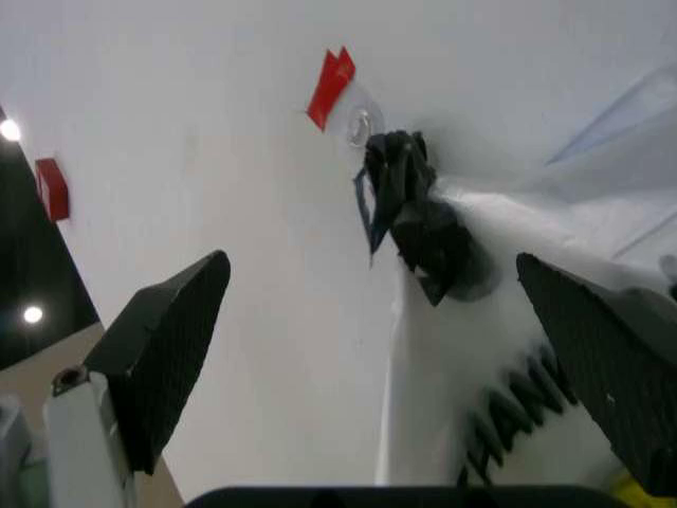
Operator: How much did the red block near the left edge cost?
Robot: The photo doesn't show what the red block cost, so I can't tell.
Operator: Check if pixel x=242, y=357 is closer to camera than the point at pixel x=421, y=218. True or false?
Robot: False
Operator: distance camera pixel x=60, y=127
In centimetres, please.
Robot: 74.6
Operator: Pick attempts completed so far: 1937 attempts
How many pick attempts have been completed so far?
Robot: So far, 1937 pick attempts have been completed.
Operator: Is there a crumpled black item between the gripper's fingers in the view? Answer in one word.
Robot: Yes
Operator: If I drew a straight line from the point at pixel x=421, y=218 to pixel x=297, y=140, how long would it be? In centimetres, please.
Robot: 15.7
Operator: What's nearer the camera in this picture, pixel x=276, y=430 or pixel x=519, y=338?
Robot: pixel x=519, y=338
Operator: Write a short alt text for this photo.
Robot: Two dark gripper fingers reach over a white surface with a crumpled black item, a white sheet and small red objects.
